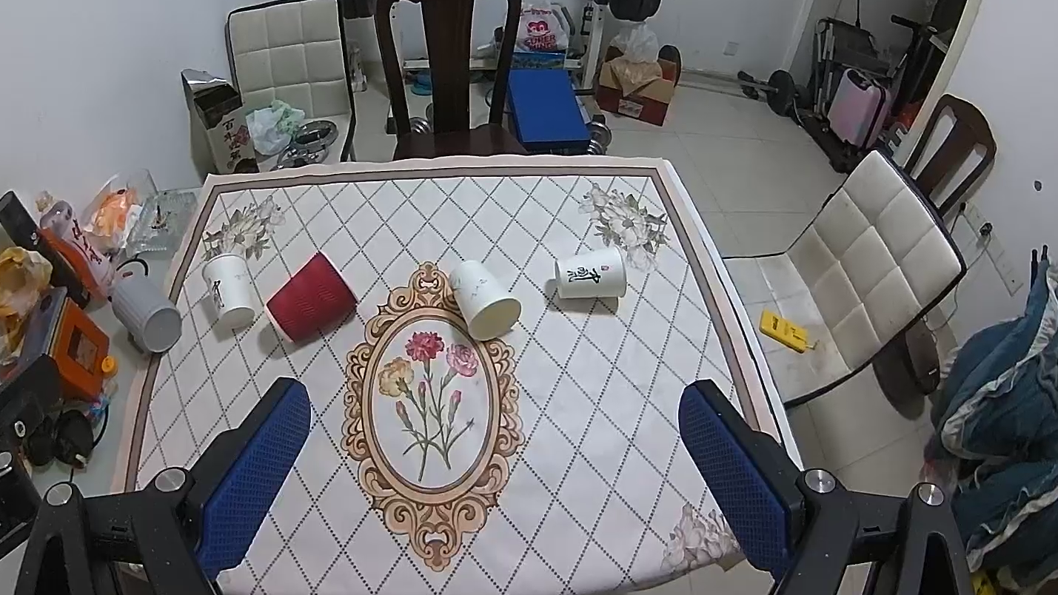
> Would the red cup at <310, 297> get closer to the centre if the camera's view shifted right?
no
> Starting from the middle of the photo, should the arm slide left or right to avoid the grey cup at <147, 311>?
right
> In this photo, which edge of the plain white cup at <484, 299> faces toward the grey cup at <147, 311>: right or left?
left
